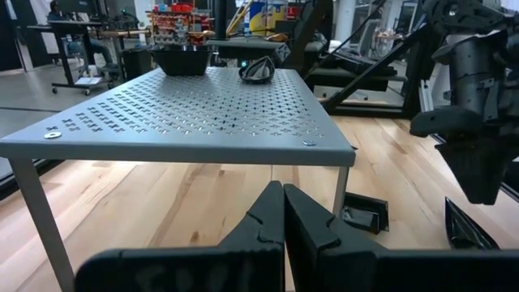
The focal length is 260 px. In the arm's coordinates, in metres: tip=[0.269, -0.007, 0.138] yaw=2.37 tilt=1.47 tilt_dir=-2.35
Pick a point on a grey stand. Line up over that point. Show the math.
Grey stand: pixel (22, 165)
Where the gripper would land: below the picture
Offset right in the picture ≈ -0.169 m
Offset up in the picture ≈ 0.060 m
Picture right, in the arm's axes = (cos(yaw), sin(yaw)) = (cos(2.37), sin(2.37)) = (-0.717, 0.697)
Picture up, in the arm's axes = (-sin(yaw), cos(yaw)) = (-0.697, -0.717)
Move = offset right * picture right + offset up * picture up = -0.169 * (-0.717, 0.697) + 0.060 * (-0.697, -0.717) = (0.079, -0.161) m
Target = tip + move = (0.269, -0.007) + (0.079, -0.161) = (0.348, -0.168) m
Distance to move = sqrt(0.079^2 + (-0.161)^2) = 0.179 m
Lined up before the move (within 0.02 m)? 0.179 >= 0.02, so no
